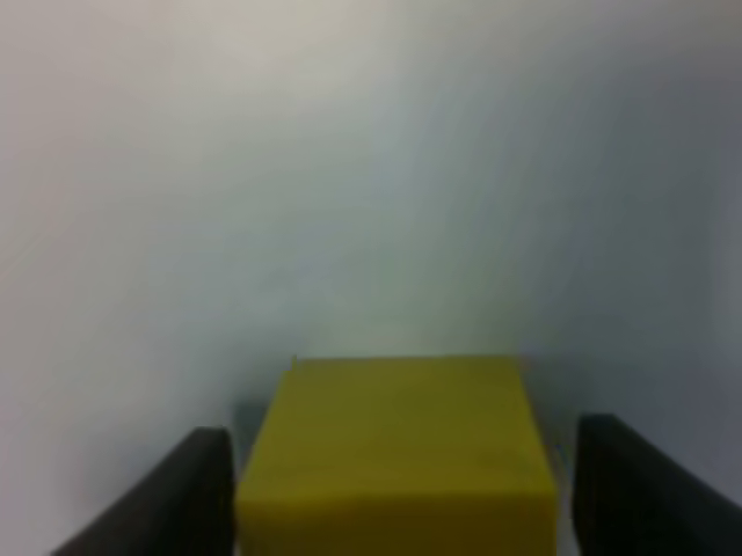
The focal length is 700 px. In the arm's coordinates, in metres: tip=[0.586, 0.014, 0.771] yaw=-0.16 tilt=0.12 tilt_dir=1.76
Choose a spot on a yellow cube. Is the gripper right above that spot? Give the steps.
Yellow cube: at (395, 447)
Going straight down, the gripper lands at: (388, 454)
Error right in the image: about 0.001 m
Error up in the image: about 0.010 m
Image right, in the arm's axes = (cos(yaw), sin(yaw)) = (cos(-0.16), sin(-0.16)) = (0.987, -0.159)
Image up, in the arm's axes = (-sin(yaw), cos(yaw)) = (0.159, 0.987)
Move = error right * image right + error up * image up = 0.001 * (0.987, -0.159) + 0.010 * (0.159, 0.987) = (0.003, 0.010) m
New position = tip + move = (0.586, 0.014) + (0.003, 0.010) = (0.589, 0.024) m
Length of the move = sqrt(0.003^2 + 0.010^2) = 0.010 m
Lined up (within 0.02 m)? 0.010 < 0.02, so yes
